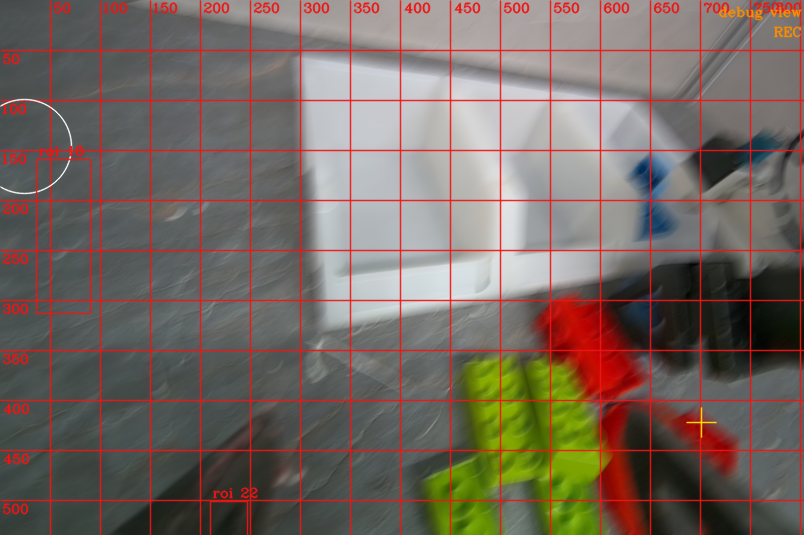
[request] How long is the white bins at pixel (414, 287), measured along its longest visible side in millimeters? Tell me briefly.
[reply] Roughly 183 millimetres at its longest.
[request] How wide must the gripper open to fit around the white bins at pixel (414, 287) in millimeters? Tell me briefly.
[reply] Approximately 119 millimetres.
